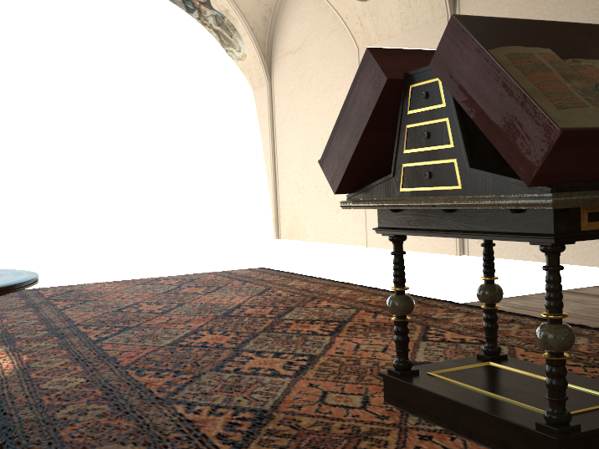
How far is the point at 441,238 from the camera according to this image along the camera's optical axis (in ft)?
44.3

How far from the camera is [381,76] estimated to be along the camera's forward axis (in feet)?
12.1

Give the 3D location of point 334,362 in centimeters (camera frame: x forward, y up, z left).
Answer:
(529, -98, -25)

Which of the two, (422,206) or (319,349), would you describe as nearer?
(422,206)

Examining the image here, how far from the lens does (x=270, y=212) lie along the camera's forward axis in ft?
66.8

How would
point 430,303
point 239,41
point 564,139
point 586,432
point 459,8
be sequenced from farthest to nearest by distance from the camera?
point 239,41 > point 459,8 > point 430,303 > point 586,432 > point 564,139

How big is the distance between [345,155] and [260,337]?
2.71m

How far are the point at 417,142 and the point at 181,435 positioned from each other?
1907mm

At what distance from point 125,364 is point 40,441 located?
67.8 inches

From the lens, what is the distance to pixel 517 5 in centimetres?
1155

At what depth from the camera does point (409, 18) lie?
13869mm

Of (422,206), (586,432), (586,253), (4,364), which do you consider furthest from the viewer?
(586,253)

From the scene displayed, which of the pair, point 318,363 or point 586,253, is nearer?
point 318,363

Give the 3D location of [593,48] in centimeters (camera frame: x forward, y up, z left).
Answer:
(329, 77, -129)

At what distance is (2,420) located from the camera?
4.21 metres

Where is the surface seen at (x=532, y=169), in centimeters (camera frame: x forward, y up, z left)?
(280, 21, -87)

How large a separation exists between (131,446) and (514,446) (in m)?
1.83

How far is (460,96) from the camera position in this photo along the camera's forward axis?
3147 mm

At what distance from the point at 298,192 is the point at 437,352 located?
13.6 metres

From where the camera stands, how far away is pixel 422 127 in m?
3.57

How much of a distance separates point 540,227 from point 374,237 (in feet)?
41.0

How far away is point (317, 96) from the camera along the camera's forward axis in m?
17.7

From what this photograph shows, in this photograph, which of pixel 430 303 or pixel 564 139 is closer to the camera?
pixel 564 139
